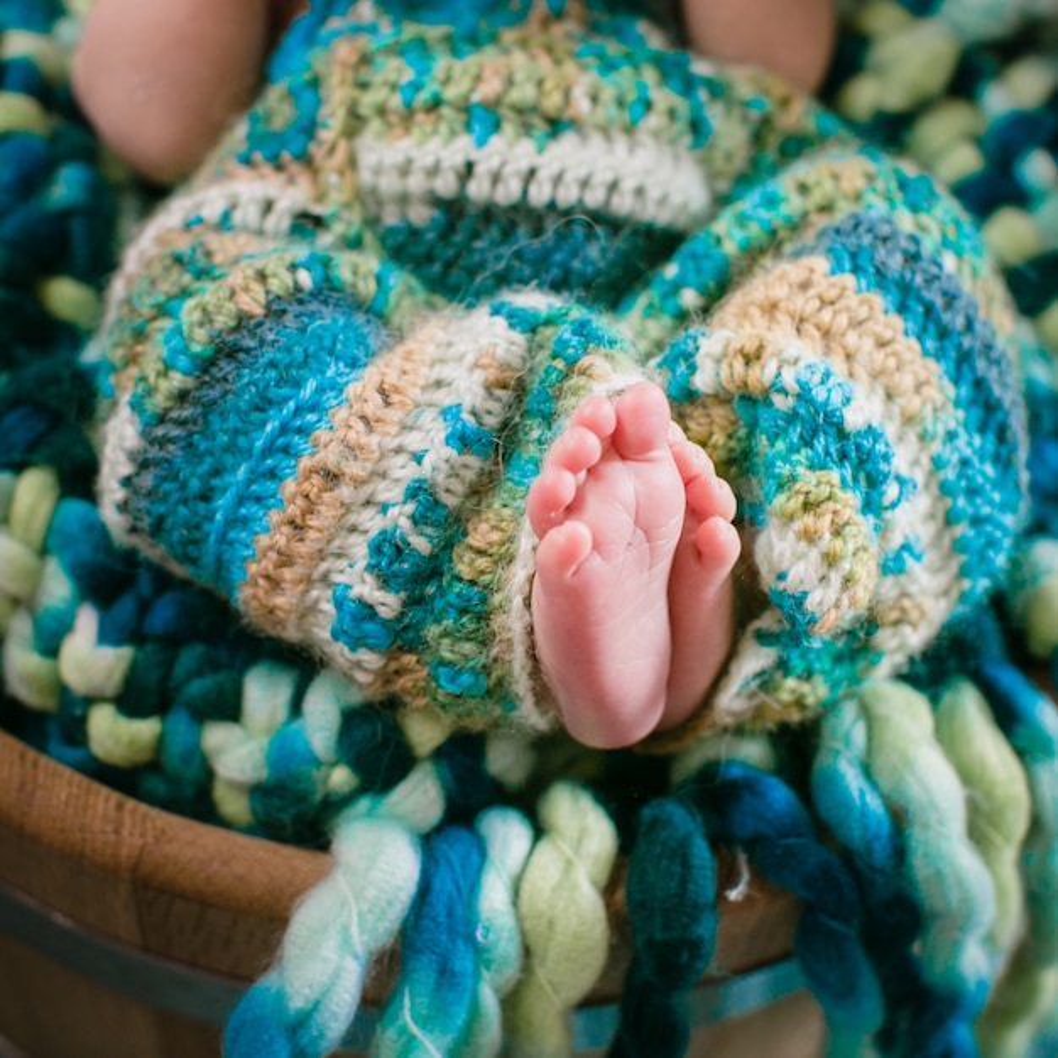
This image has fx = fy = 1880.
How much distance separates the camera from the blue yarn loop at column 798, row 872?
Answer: 377 millimeters or so.
